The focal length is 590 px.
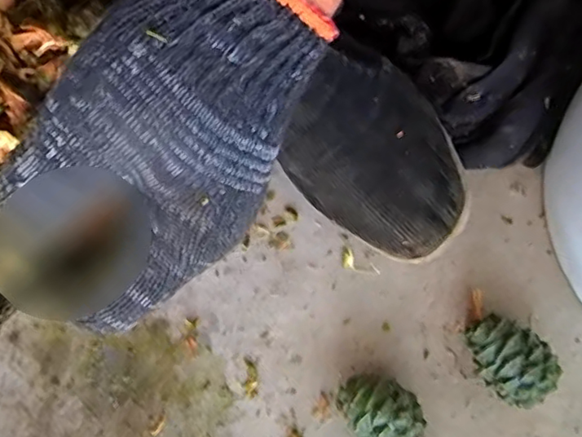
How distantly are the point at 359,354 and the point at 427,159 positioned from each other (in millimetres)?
127

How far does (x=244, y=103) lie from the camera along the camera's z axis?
18.2 cm

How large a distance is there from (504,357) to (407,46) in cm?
21.0

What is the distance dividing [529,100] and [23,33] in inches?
13.09

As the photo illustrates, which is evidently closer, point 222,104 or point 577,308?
point 222,104

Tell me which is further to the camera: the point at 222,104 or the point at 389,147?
the point at 389,147

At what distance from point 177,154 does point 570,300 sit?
0.295 meters

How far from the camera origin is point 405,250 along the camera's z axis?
0.357m

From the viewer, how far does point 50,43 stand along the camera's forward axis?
39.2 centimetres

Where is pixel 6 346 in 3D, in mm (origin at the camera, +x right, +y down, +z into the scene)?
(-180, 81, 371)

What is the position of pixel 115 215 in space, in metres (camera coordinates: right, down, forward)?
(-0.055, -0.001, 0.185)

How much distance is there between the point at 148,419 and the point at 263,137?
0.237 metres

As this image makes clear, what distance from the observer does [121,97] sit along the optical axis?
6.73 inches

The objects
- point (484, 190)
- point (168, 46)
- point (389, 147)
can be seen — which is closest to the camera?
point (168, 46)

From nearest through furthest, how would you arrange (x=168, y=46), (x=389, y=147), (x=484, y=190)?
(x=168, y=46) → (x=389, y=147) → (x=484, y=190)

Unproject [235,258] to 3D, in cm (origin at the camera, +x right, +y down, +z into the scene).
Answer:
(-3.6, 2.6, 37.9)

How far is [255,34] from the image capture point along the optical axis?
0.176 meters

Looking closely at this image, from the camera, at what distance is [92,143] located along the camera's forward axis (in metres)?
0.172

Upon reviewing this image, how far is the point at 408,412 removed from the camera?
0.320 metres

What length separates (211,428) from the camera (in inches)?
14.00

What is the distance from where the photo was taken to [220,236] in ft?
0.628

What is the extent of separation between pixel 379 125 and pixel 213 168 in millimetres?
188

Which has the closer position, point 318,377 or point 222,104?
point 222,104
